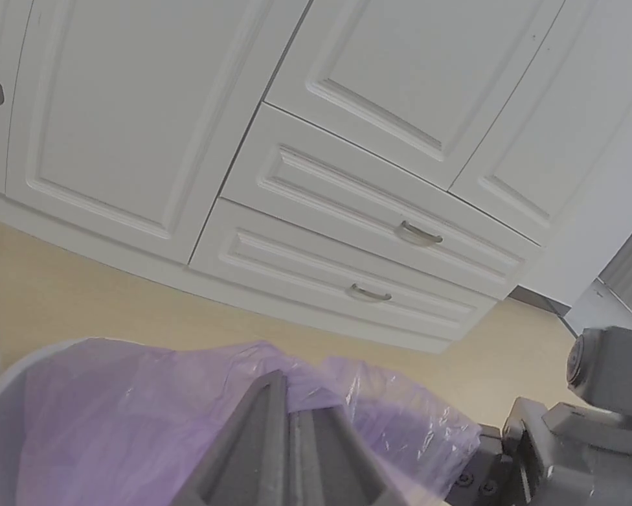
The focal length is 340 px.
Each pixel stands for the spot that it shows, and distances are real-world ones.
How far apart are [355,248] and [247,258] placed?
0.22m

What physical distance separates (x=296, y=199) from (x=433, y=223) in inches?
11.46

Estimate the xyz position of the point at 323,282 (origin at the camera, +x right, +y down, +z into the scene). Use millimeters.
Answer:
(16, 64, 734)

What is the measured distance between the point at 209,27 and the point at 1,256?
57.7cm

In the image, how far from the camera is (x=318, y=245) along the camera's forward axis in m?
0.67

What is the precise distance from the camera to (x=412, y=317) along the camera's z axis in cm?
86.3

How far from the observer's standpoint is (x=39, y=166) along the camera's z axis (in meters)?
0.47

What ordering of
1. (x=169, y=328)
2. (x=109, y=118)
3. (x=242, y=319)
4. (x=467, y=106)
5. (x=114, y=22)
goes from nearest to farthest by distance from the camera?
(x=114, y=22)
(x=109, y=118)
(x=467, y=106)
(x=169, y=328)
(x=242, y=319)

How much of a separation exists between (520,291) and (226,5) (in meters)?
2.01

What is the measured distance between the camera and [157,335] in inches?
23.12

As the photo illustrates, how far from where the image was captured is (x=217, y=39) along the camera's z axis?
1.337 feet

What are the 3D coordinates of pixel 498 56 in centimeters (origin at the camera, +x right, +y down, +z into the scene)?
(32.8, -33.0, 48.5)

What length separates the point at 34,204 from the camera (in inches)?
19.98

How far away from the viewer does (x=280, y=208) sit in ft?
1.96

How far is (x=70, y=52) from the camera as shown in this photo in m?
0.37

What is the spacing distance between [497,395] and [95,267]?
120.5 cm

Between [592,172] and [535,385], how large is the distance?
2.923 feet

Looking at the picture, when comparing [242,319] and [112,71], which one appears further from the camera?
[242,319]

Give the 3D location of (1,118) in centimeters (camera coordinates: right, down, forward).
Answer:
(-54.2, -21.6, 39.7)

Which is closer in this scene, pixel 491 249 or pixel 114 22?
pixel 114 22

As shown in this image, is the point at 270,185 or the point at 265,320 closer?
the point at 270,185

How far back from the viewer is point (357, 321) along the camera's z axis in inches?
33.03

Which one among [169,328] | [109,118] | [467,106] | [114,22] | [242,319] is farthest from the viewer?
[242,319]
